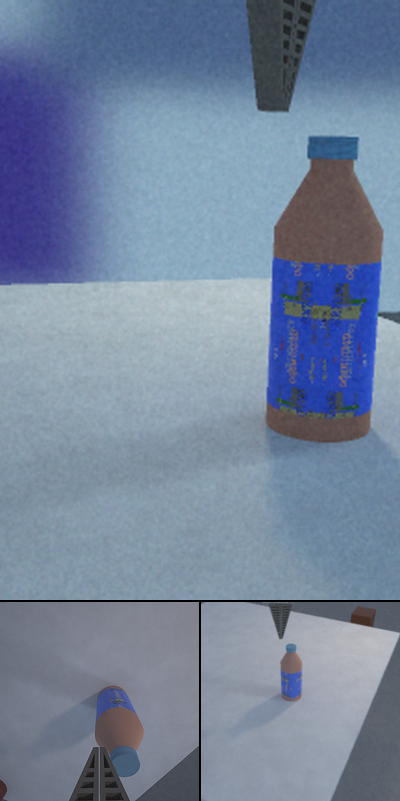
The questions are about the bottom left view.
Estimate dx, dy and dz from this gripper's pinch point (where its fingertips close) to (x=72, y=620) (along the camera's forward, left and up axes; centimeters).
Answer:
(13.5, 4.6, 18.7)

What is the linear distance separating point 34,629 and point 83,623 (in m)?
0.089

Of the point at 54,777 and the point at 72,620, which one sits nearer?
the point at 72,620

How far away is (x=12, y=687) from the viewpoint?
31.0 centimetres

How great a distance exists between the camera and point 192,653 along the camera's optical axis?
0.281m

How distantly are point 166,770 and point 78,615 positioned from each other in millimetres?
411

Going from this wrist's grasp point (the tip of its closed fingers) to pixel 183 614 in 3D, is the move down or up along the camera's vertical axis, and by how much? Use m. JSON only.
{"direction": "up", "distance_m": 0.195}

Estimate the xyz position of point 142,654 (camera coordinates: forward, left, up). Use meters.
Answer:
(0.283, -0.081, 0.088)

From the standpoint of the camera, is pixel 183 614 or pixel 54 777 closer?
pixel 183 614

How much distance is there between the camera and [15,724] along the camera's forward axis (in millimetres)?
343

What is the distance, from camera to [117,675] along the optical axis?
299mm

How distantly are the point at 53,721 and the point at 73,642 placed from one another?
0.571ft

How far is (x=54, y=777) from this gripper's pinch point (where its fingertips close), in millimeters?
338

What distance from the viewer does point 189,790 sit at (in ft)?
5.571

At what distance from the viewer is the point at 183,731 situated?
0.345 m

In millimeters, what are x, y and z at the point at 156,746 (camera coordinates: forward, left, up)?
(362, -139, -109)

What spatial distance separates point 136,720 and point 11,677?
0.849 feet

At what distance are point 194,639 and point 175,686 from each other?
90 millimetres

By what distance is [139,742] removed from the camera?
18.3 centimetres

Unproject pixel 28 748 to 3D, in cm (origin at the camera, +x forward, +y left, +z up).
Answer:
(36.8, 17.4, -11.5)

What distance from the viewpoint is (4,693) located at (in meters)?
0.315

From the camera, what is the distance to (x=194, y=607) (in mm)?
253

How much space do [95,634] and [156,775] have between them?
1.233 ft
